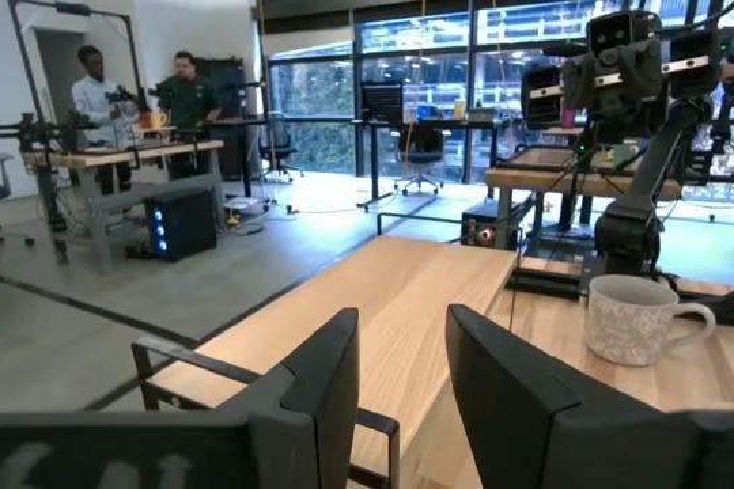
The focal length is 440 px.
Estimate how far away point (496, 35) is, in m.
4.017
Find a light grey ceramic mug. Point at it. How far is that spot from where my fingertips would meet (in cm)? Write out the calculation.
Where the fingertips would meet: pixel (401, 325), depth ≈ 11.0 cm
Light grey ceramic mug: pixel (635, 306), depth ≈ 53.7 cm
Ahead = object depth − fingertip depth = 53.7 − 11.0 = 42.7 cm
Right of the fingertips ≈ 32.8 cm
Down from the fingertips ≈ 5.2 cm
Distance = √(ahead² + right² + down²) = √(42.7² + 32.8² + 5.2²) = 54.1 cm
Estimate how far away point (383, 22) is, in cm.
451.2
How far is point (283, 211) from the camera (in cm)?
453.4
